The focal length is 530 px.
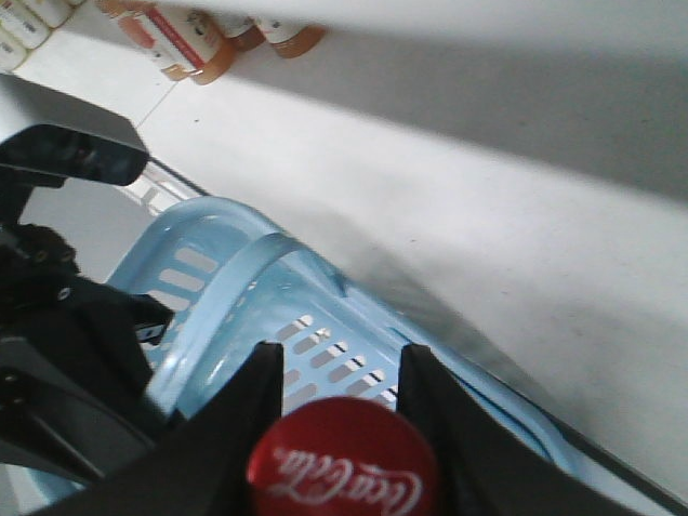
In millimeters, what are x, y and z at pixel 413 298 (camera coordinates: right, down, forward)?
(45, 26, 348)

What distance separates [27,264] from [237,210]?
0.345 ft

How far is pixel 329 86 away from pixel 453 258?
245mm

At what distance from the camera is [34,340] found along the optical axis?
169 mm

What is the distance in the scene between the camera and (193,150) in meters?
0.56

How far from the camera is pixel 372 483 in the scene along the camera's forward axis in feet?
0.25

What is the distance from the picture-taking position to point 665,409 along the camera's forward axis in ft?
0.82

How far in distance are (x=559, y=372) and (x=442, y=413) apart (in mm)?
219

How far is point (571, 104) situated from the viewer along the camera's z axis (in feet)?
1.18

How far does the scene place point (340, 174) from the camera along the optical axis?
17.28 inches

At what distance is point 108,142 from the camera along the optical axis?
0.692ft

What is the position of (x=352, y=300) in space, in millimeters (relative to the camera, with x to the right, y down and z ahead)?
(4, 20, 251)

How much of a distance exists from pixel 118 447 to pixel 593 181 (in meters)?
0.29

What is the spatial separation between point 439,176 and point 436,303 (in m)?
0.10

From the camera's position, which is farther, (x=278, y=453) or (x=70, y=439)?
(x=70, y=439)

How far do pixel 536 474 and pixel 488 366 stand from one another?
24.3cm

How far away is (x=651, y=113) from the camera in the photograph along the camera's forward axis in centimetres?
32.7

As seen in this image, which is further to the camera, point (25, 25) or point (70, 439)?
point (25, 25)

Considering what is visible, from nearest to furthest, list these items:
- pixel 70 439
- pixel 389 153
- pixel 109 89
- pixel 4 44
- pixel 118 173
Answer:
pixel 70 439
pixel 118 173
pixel 389 153
pixel 109 89
pixel 4 44

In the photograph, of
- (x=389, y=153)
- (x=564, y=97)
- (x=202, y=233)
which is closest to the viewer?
(x=202, y=233)

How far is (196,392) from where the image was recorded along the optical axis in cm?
22.2

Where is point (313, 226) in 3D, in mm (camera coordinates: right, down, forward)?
(-25, -25, 426)
